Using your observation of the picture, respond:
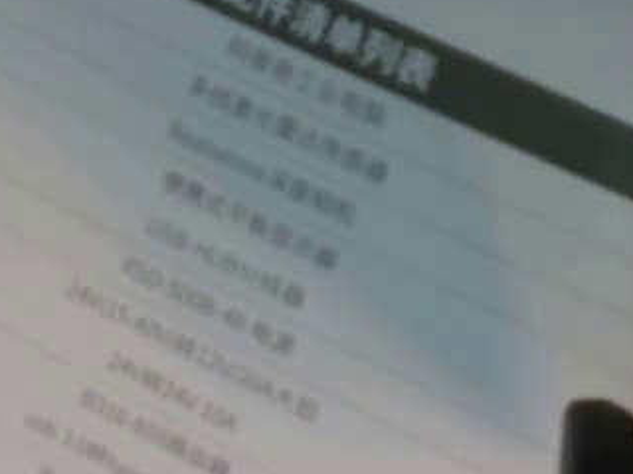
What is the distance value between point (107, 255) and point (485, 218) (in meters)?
0.052

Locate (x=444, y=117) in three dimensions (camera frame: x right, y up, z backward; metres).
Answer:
(0.015, 0.015, -0.145)

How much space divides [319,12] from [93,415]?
0.063 m

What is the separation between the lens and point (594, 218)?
140mm

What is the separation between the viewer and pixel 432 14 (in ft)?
0.471

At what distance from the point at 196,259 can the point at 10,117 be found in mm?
33

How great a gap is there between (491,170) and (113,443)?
64 millimetres

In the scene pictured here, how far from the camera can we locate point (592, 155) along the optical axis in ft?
0.457

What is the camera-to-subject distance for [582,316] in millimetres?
142

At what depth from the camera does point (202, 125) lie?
15.6 centimetres

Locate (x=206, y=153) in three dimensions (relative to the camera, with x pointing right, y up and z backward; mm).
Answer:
(-14, 11, -156)

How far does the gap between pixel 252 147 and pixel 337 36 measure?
0.018 m

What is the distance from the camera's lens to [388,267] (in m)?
0.150

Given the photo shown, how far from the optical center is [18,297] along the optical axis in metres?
0.169

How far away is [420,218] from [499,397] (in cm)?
2.4

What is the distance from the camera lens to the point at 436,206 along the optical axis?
0.147 meters

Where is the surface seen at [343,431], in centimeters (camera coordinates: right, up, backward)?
(0.3, -2.5, -15.4)

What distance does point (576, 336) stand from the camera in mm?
143
